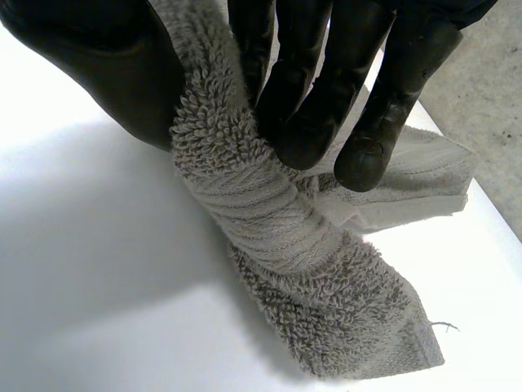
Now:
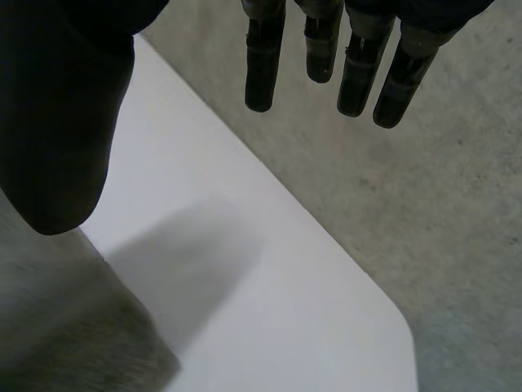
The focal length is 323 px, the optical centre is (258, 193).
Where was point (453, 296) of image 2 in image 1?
out of view
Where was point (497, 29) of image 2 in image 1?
out of view
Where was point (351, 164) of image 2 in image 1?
out of view
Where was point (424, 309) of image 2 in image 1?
out of view
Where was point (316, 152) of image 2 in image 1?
out of view
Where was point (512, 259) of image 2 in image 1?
out of view
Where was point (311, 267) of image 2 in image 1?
out of view
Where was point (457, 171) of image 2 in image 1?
out of view
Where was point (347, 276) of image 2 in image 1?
out of view
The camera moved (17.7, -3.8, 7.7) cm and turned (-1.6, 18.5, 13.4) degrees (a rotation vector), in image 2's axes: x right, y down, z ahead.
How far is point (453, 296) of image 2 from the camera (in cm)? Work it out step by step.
In image 1: out of view, so can't triangulate
Estimated depth: about 52.4 cm
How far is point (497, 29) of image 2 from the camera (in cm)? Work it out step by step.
In image 1: out of view, so can't triangulate
Estimated depth: about 40.9 cm
